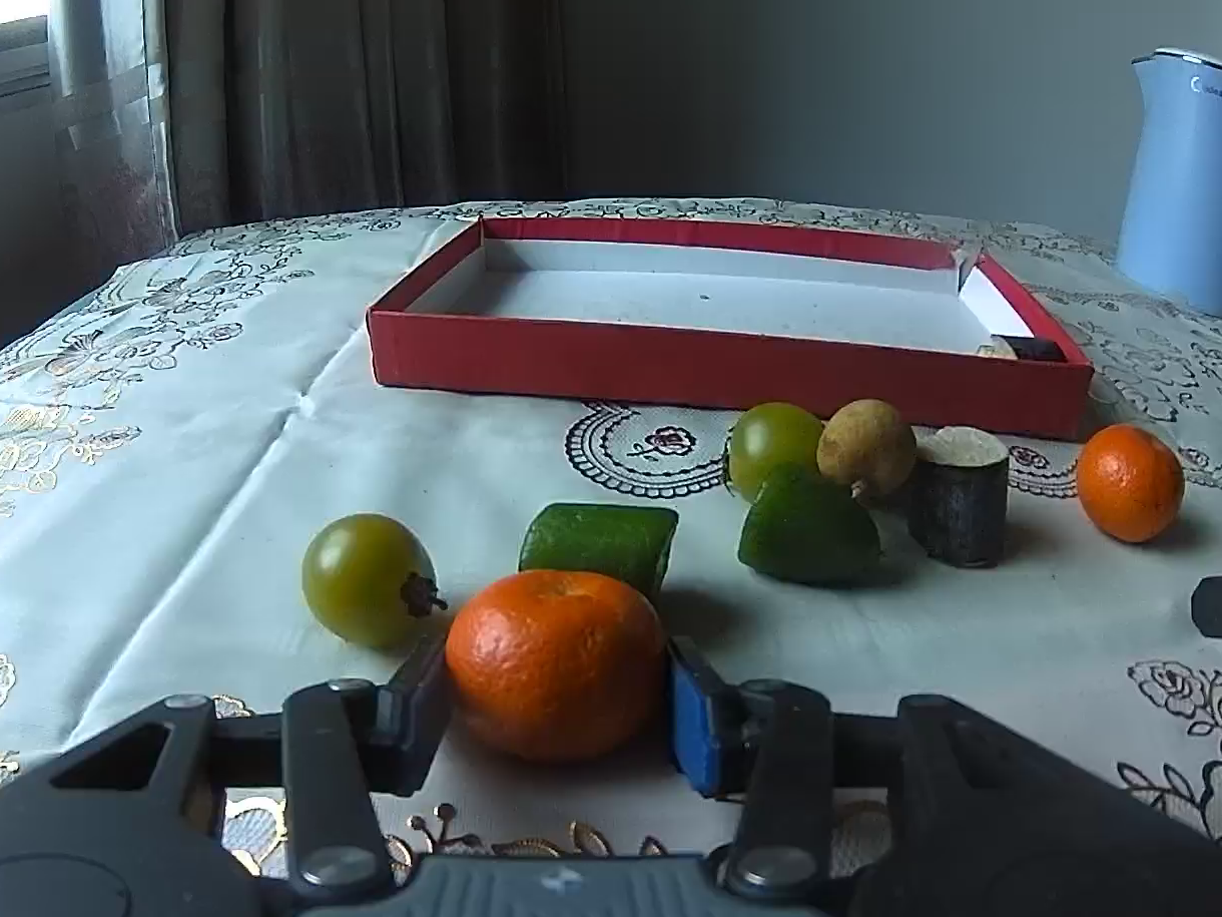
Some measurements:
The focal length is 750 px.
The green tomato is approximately 0.03 meters in width.
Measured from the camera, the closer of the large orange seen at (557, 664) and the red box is the large orange.
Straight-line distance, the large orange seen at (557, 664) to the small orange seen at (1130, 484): 0.20 meters.
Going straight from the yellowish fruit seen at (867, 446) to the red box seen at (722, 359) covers 0.09 meters.
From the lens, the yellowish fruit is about 0.20 meters away.
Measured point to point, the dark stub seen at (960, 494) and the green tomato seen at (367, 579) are 0.17 meters apart.
